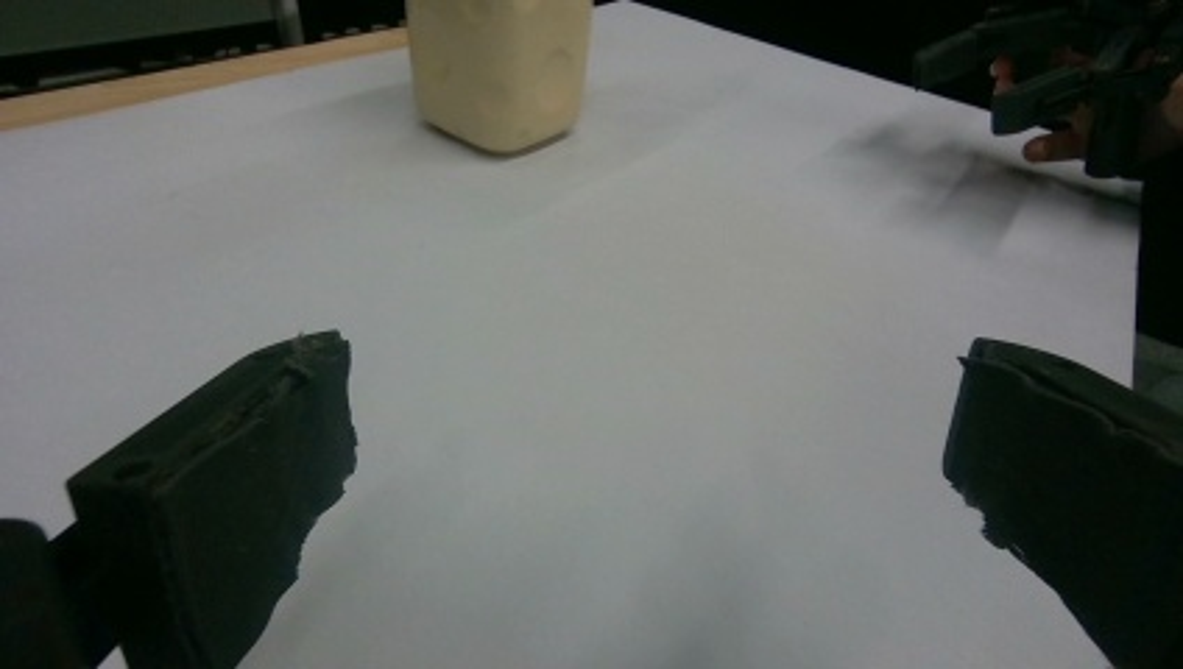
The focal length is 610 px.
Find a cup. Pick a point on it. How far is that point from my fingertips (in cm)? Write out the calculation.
Where the fingertips would meet: pixel (643, 375), depth ≈ 11.4 cm
Cup: pixel (500, 71), depth ≈ 31.1 cm
Forward = object depth - fingertip depth = 31.1 - 11.4 = 19.7 cm
Right of the fingertips ≈ -5.7 cm
Down from the fingertips ≈ -14.4 cm
Distance = √(forward² + right² + down²) = √(19.7² + (-5.7)² + (-14.4)²) = 25.1 cm
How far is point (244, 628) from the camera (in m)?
0.065
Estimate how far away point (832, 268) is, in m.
0.303
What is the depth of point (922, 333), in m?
0.273
